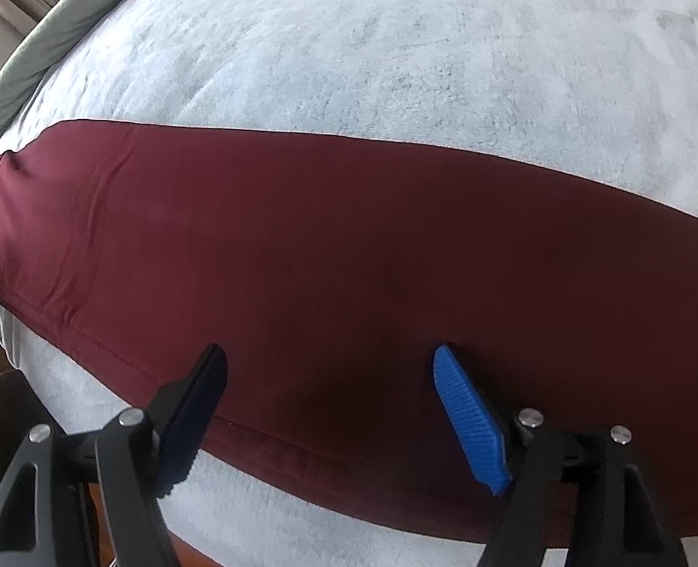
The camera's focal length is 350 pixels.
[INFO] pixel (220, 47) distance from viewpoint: 23.4 centimeters
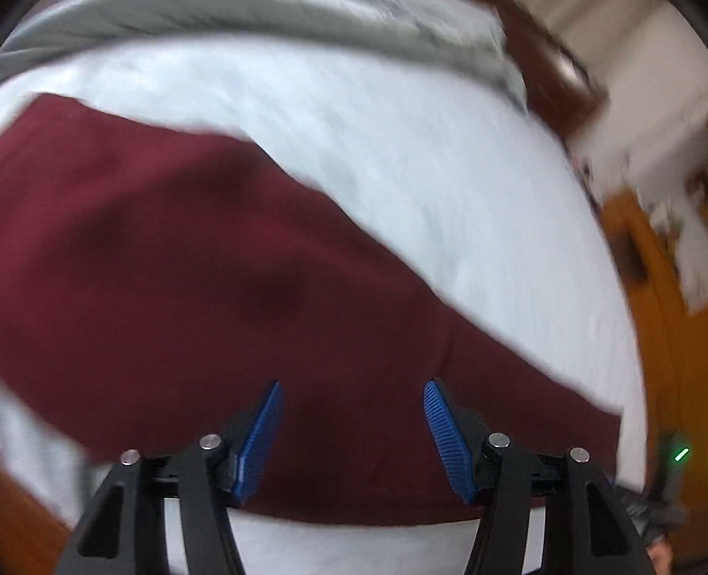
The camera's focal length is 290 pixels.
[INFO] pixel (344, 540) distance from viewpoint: 11.1 centimeters
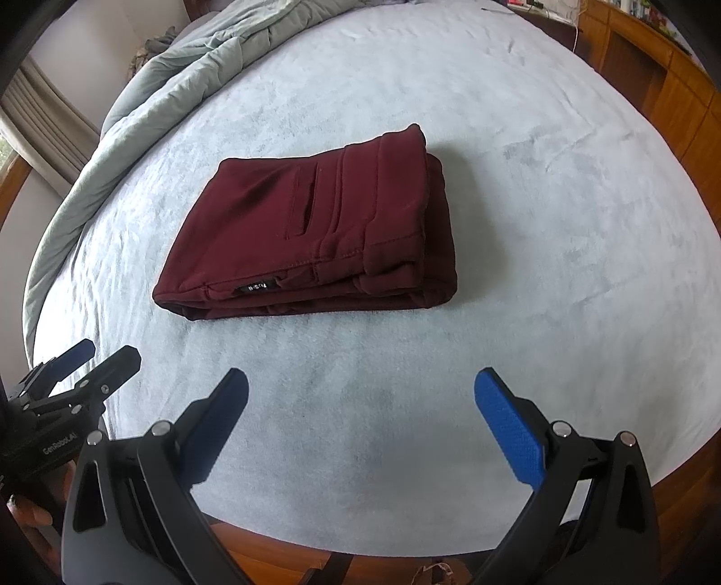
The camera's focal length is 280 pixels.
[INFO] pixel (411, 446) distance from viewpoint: 18.9 centimeters
